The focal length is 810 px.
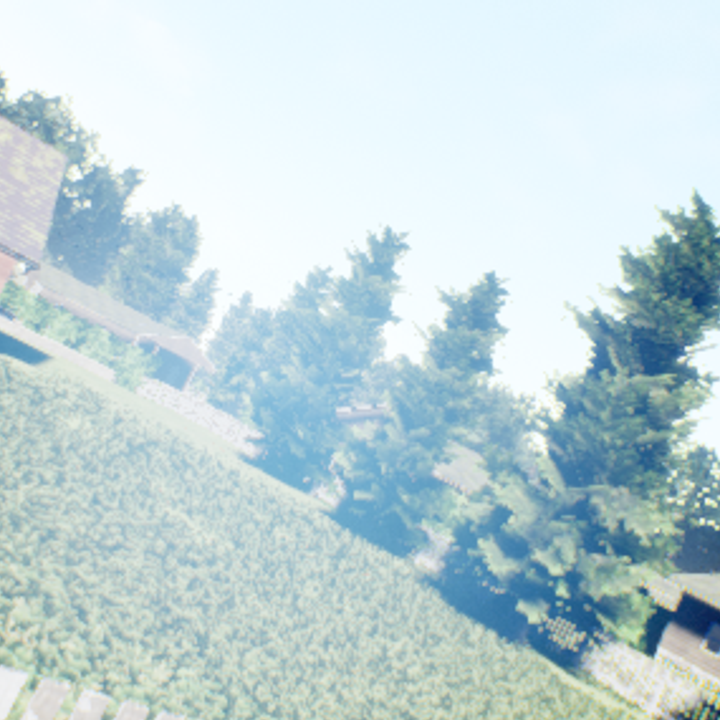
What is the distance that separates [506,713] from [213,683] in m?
7.38

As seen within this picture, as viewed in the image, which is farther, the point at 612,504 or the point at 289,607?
the point at 612,504

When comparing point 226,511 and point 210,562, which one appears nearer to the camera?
point 210,562

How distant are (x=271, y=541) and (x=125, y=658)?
1050 centimetres

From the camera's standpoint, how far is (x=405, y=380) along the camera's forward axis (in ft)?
99.1

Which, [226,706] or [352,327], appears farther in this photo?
[352,327]

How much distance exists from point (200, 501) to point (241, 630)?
8.43 metres

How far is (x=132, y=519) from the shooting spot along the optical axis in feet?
42.8

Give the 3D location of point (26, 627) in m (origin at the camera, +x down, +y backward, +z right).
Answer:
(2.33, -7.00, -2.94)

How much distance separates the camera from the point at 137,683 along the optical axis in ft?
23.4

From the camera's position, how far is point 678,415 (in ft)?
76.3

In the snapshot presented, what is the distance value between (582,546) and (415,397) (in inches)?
310

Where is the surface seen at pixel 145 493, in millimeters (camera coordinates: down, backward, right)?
(2546, -15447, -4185)

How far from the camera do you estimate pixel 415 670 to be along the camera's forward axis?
13225 millimetres

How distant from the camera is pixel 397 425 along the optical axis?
29421 millimetres

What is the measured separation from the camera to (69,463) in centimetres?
1471

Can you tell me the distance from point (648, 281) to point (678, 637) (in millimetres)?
30113

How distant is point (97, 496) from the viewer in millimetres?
13351

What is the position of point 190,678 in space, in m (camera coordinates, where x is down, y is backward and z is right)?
(3.09, -8.03, -1.69)

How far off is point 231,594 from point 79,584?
11.2 ft

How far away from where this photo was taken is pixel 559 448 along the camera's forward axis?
2386cm

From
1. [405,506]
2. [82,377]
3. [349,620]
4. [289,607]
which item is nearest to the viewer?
[289,607]

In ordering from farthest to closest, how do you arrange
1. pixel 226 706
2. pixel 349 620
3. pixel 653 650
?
pixel 653 650 → pixel 349 620 → pixel 226 706
